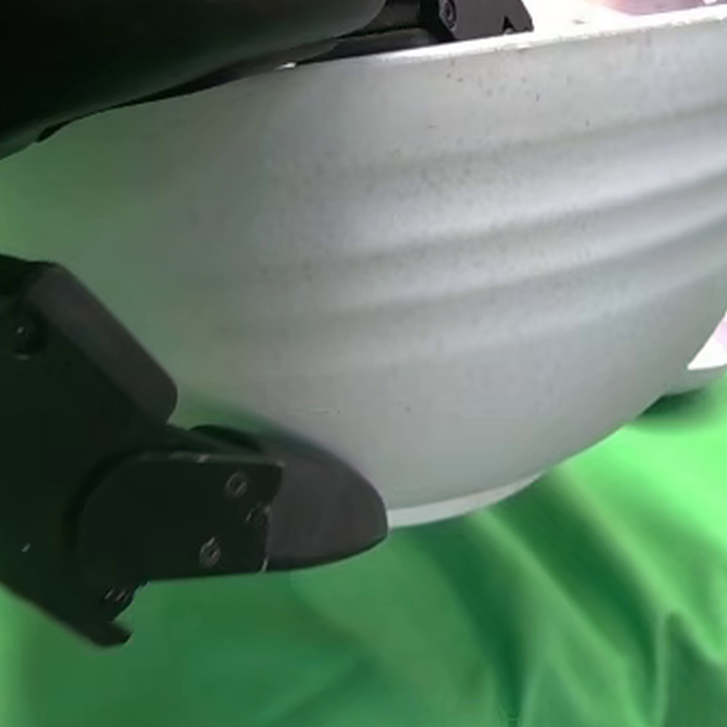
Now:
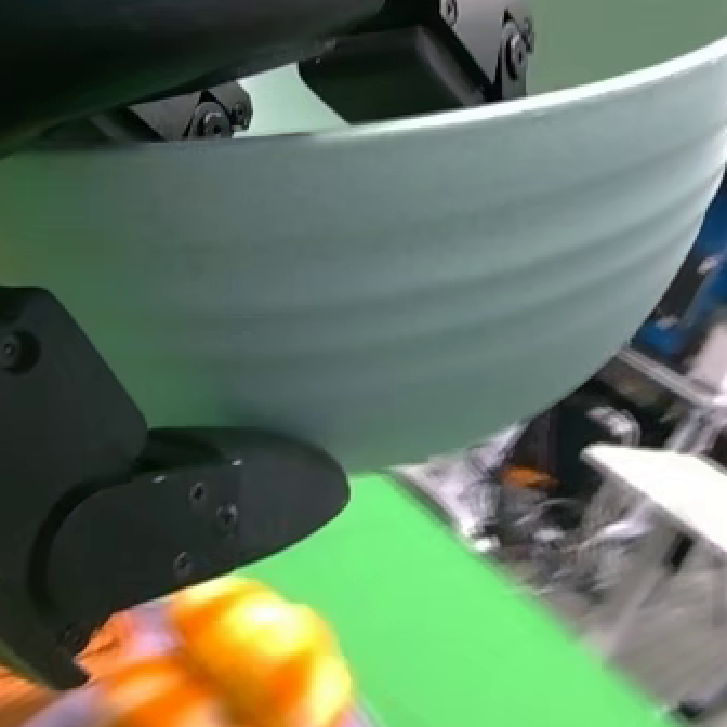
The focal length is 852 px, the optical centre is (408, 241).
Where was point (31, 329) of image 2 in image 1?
on the gripper
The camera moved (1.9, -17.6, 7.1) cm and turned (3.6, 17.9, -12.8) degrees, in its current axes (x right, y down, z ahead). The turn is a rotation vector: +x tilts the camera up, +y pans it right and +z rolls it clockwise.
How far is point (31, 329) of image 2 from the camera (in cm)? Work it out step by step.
Match in image 1: it moves with the camera, so can't triangulate
Depth by eye ≈ 9.5 cm
